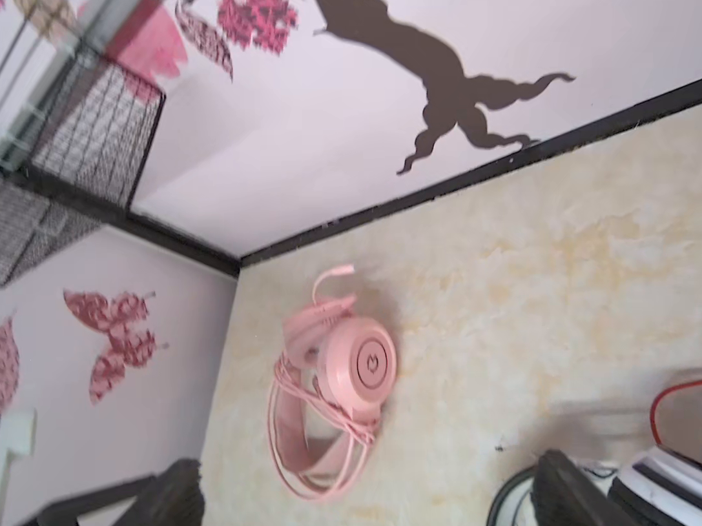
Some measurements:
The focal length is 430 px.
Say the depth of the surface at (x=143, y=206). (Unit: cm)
Approximately 78.8 centimeters
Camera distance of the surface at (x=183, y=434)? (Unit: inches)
Approximately 32.3 inches
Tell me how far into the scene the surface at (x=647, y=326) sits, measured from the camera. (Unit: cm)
Approximately 37.8 centimeters
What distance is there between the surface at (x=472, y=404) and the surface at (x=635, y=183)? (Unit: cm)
Approximately 26.9 centimeters
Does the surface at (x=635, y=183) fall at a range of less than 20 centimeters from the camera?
No
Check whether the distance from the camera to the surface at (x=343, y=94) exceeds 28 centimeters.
Yes
